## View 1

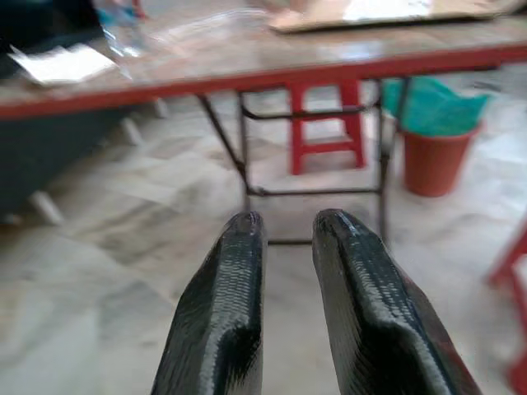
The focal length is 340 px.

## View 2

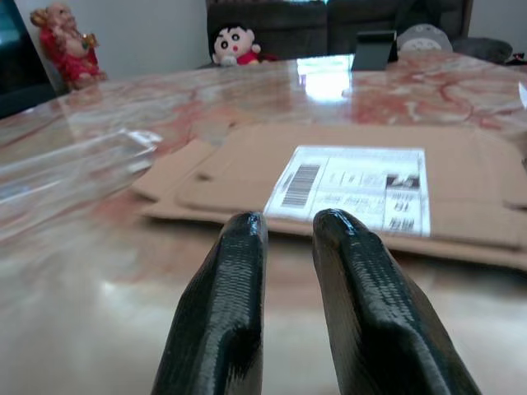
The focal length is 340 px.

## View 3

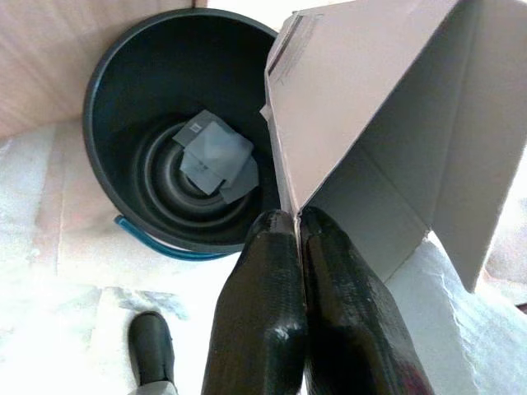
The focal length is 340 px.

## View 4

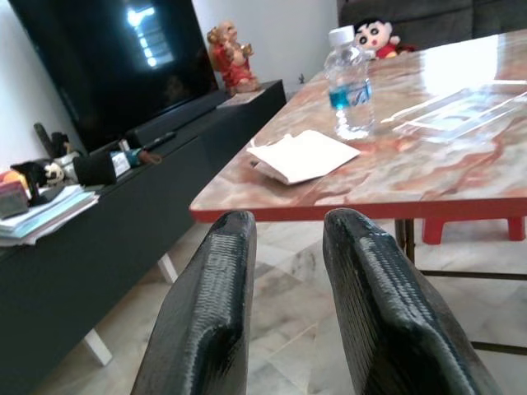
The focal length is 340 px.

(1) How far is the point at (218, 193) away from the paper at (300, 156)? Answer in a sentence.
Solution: Taking depth into account, the point at (218, 193) and the paper at (300, 156) are 11.2 cm apart.
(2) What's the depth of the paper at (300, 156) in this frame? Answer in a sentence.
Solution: The distance between the lens and the paper at (300, 156) is 40.6 cm.
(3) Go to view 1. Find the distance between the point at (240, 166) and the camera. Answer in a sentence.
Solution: The point at (240, 166) is at a depth of 93.5 cm.
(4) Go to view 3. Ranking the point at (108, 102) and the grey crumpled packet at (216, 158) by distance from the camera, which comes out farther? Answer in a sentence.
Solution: Comparing the point at (108, 102) with the grey crumpled packet at (216, 158), the object at greater depth is the grey crumpled packet at (216, 158).
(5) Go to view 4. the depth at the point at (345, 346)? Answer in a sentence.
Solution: The distance from the camera to the point at (345, 346) comes out to 8.2 cm.
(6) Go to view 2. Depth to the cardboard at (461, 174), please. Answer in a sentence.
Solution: The cardboard at (461, 174) sits 23.2 cm from the camera.
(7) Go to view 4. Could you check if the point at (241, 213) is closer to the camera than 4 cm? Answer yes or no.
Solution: no
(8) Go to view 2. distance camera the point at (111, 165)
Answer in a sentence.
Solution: From where the picture was taken, the point at (111, 165) is about 33.7 cm away.
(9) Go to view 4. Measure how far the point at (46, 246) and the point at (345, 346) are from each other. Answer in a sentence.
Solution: The distance of the point at (46, 246) from the point at (345, 346) is about 98.7 cm.
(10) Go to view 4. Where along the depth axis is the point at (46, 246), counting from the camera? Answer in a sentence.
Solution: The camera sees the point at (46, 246) at a depth of 86.8 cm.
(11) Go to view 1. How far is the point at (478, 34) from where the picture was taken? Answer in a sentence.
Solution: The z-distance from the camera to the point at (478, 34) is 33.6 cm.
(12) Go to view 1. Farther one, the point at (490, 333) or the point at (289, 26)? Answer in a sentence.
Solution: Of the pair the point at (490, 333) and the point at (289, 26), the one farther out is the point at (490, 333).
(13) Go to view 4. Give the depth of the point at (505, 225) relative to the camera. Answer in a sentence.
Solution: The point at (505, 225) has a depth from the camera of 125.0 cm.
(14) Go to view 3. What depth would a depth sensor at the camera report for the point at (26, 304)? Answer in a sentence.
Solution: The z-distance from the camera to the point at (26, 304) is 54.8 cm.
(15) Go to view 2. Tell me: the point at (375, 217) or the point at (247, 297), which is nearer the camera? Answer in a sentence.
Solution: Looking at the point at (375, 217) and the point at (247, 297), what sits nearer the lens is the point at (247, 297).
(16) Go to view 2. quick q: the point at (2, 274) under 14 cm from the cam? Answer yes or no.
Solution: no
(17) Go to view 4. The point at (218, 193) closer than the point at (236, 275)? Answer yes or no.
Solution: no
